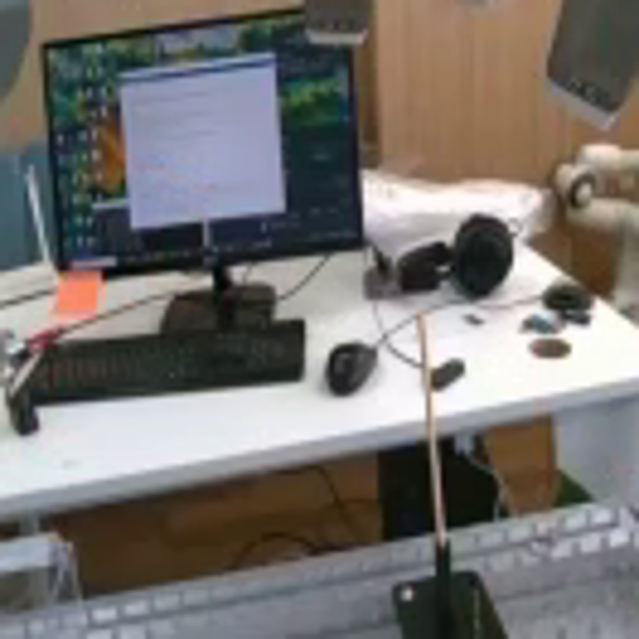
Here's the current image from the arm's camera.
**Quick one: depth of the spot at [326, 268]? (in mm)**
1338 mm

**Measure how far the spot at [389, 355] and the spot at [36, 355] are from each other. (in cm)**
59.5 cm

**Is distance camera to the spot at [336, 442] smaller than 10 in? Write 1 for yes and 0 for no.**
0

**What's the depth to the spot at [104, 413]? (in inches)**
37.7 in

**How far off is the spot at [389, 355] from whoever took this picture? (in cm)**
101.6 cm

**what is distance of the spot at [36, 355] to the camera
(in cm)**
112.2 cm

